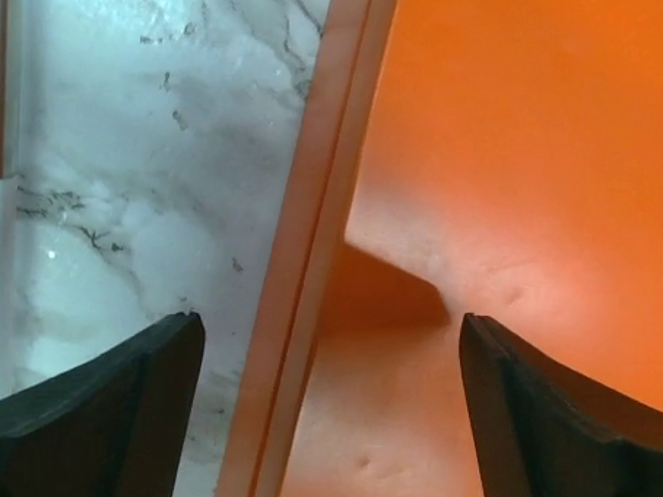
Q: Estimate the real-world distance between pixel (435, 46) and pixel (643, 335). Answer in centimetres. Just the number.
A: 10.8
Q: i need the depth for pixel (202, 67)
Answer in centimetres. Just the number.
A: 18.7
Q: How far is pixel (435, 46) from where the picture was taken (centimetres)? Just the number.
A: 13.5
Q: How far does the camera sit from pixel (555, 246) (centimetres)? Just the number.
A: 15.5
